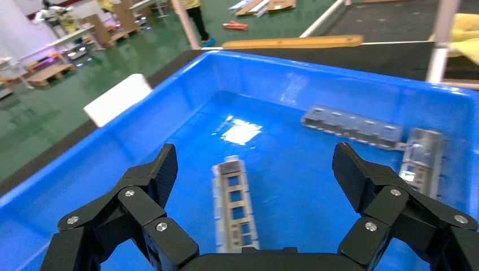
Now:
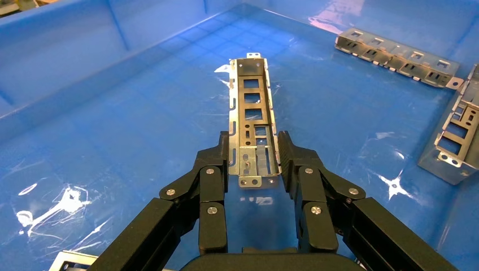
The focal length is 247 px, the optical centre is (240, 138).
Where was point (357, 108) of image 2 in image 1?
[330, 183]
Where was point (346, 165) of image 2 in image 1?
[328, 242]
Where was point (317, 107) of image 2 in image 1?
[297, 189]
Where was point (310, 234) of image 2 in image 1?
on the gripper
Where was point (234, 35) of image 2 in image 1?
[218, 126]
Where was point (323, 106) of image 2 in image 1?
[302, 186]
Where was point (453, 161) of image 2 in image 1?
hidden
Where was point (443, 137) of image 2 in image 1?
hidden
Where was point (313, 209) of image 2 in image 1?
on the gripper
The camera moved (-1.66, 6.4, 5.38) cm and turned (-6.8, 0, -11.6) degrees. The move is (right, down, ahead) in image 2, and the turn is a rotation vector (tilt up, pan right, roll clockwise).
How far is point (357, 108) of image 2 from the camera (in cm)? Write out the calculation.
Same point in image 1: (330, 183)
Lens distortion: small
With the camera's turn undone = (330, 183) rotated by (6.8, 0, 11.6) degrees = (321, 170)
Parallax in y = 170 - 108 = 62 px
Pixels from centre = 170 - 138 = 32 px
Depth = (focal length × move down - pixels from centre × move ahead) / parallax = (247 × 6.4 - 32 × 5.38) / 62 = (1580.8 - 172.16) / 62 = 1408.64 / 62 = 22.7 cm
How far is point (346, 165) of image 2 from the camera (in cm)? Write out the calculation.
Same point in image 1: (328, 242)
Lens distortion: small
With the camera's turn undone = (328, 242) rotated by (6.8, 0, 11.6) degrees = (305, 224)
Parallax in y = 224 - 165 = 59 px
Pixels from centre = 224 - 138 = 86 px
Depth = (focal length × move down - pixels from centre × move ahead) / parallax = (247 × 6.4 - 86 × 5.38) / 59 = (1580.8 - 462.68) / 59 = 1118.12 / 59 = 19.0 cm
